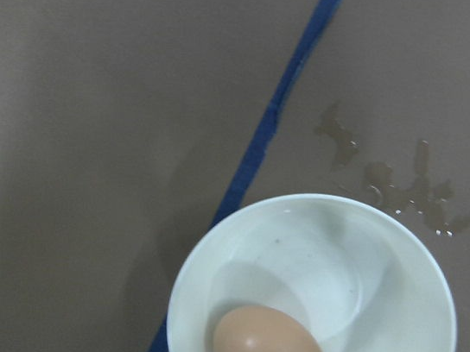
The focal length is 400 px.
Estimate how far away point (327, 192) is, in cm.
20.9
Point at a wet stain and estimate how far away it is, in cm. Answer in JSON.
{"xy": [331, 128], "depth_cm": 20.5}
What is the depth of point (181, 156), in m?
0.209
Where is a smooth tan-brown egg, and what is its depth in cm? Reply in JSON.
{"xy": [271, 342], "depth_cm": 19.2}
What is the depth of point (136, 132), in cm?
20.8
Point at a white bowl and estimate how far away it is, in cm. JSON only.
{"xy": [327, 260], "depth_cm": 21.1}
